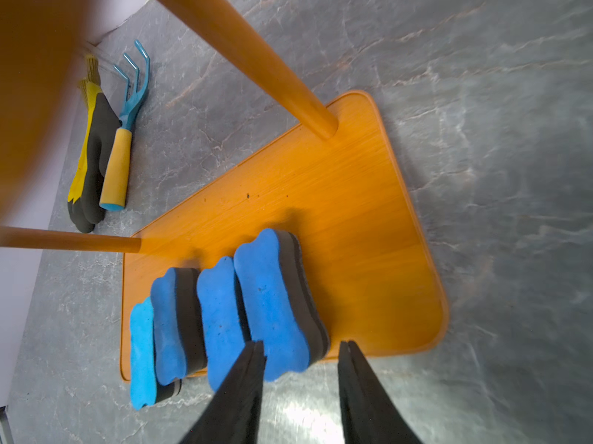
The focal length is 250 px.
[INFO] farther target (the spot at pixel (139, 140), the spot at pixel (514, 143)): The spot at pixel (139, 140).
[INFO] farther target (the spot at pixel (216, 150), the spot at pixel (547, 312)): The spot at pixel (216, 150).
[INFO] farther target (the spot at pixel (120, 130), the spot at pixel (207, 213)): The spot at pixel (120, 130).
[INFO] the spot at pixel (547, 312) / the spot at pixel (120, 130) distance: 0.430 m.
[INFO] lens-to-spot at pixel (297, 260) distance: 0.145 m.
